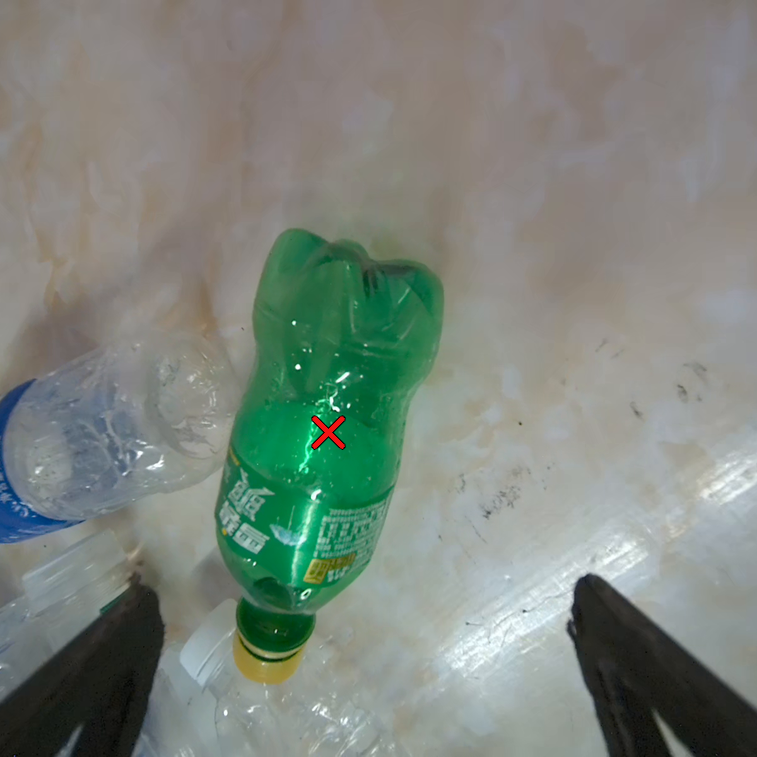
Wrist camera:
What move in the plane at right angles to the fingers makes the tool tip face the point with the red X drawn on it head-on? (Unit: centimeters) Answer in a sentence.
You point straight at the point with the red X drawn on it after moving 1.0 cm to the left and 0.8 cm up.
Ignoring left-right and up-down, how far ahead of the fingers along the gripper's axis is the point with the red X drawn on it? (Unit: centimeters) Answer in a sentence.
The axial distance from the jaws to the point with the red X drawn on it is 4.9 cm.
